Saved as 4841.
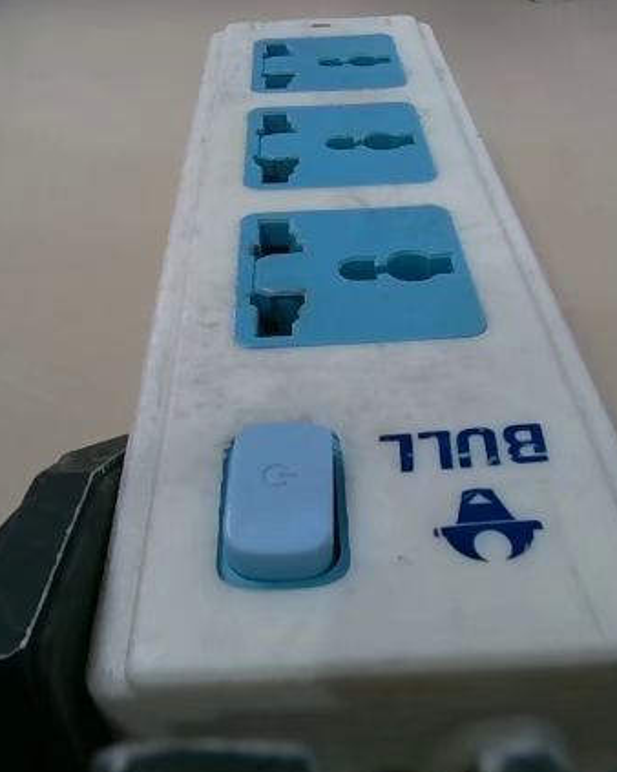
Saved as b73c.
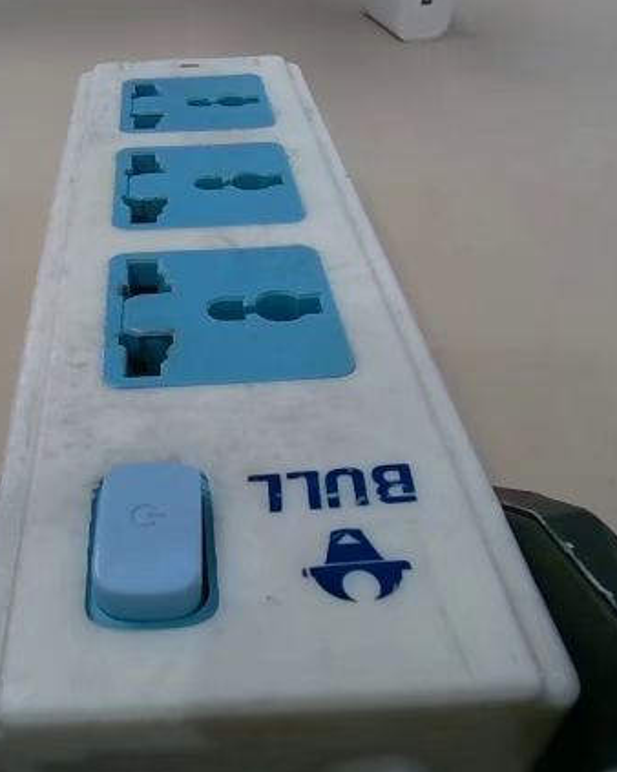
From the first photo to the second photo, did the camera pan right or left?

right

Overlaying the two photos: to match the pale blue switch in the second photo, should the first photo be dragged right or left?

left

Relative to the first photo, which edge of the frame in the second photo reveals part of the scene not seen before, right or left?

right

